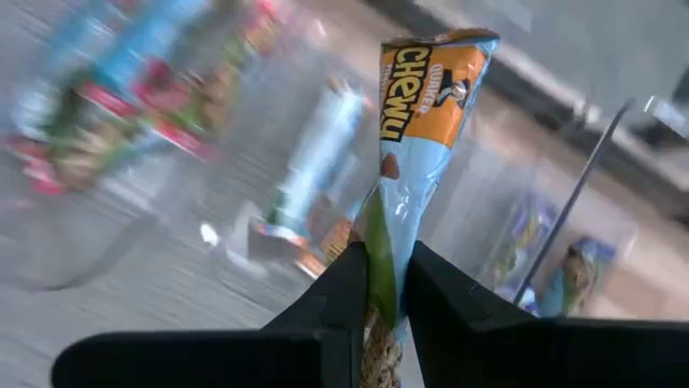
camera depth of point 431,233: 29.3 centimetres
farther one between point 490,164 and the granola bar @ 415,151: Point 490,164
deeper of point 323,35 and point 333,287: Point 323,35
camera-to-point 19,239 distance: 25.2 centimetres
